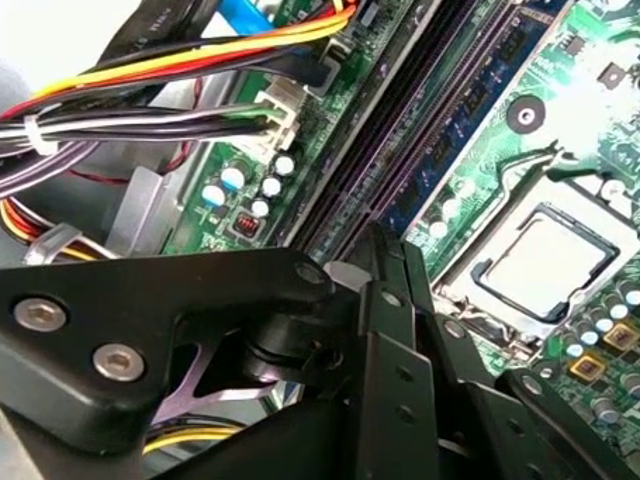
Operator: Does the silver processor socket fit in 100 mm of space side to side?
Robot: yes
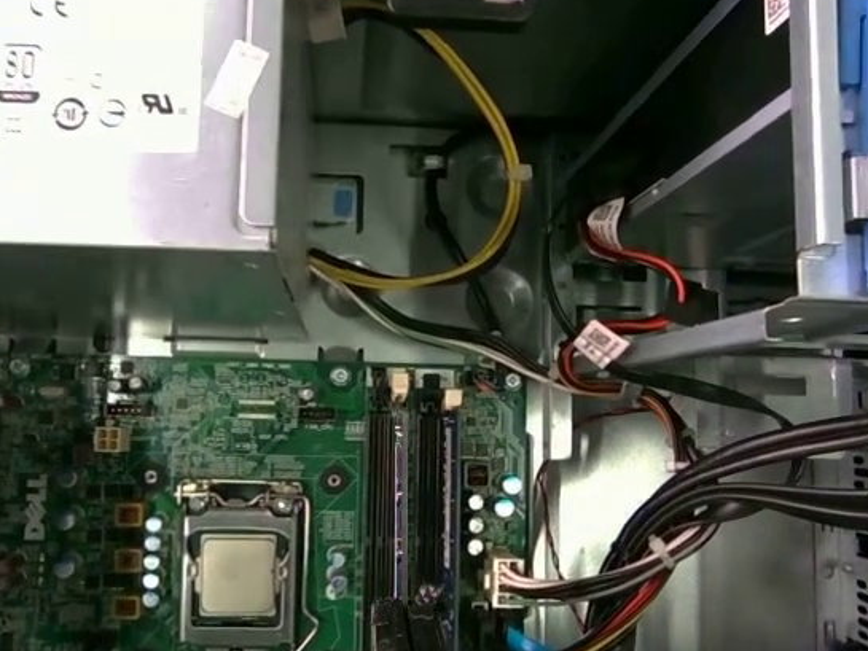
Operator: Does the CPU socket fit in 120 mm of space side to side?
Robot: yes
